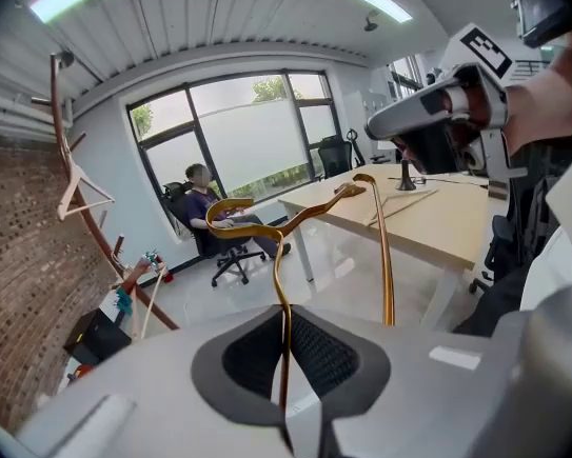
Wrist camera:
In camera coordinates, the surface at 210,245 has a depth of 1.4 m.
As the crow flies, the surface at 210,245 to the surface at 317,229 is 1.3 m.
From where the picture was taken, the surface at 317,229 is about 2.1 m away.
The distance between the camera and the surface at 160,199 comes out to 1.9 m.
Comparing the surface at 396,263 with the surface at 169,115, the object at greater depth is the surface at 169,115.
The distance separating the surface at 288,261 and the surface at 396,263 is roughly 1.0 m.
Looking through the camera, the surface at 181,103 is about 1.7 m away.
